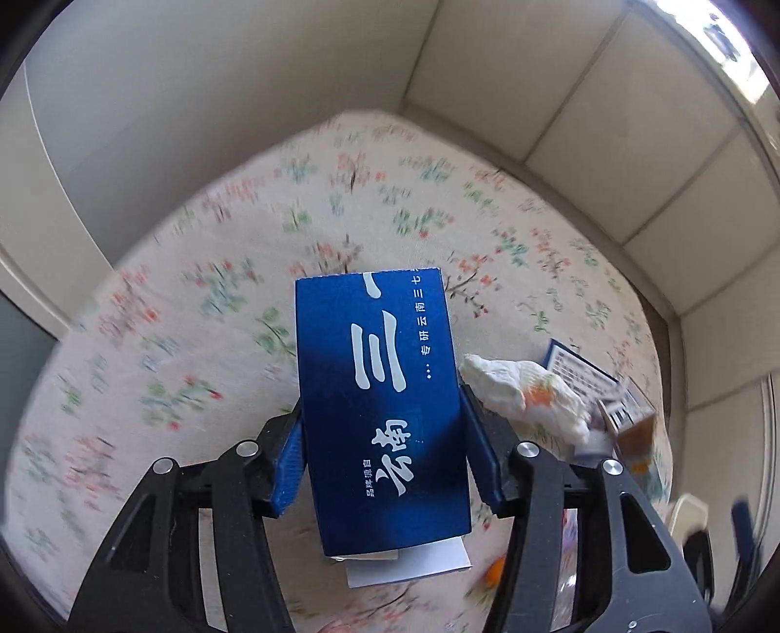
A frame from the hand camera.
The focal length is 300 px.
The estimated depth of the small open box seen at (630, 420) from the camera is 6 inches.
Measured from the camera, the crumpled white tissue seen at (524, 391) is 6 inches away.
